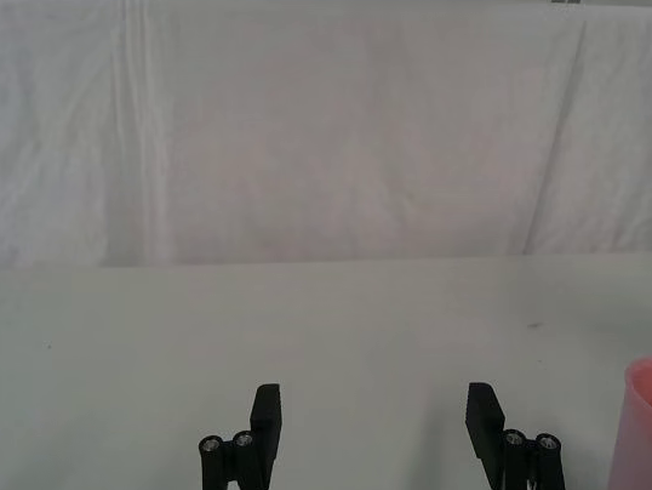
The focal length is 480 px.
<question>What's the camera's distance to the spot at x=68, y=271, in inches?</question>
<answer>22.1 inches.</answer>
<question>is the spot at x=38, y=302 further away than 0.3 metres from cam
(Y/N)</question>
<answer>Y.</answer>
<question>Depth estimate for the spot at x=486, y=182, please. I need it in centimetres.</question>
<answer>60.6 centimetres.</answer>
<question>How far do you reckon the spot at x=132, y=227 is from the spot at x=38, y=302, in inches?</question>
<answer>5.4 inches.</answer>
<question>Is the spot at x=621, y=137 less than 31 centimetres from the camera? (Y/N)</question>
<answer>N.</answer>
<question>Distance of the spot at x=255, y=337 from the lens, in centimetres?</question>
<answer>44.3 centimetres.</answer>
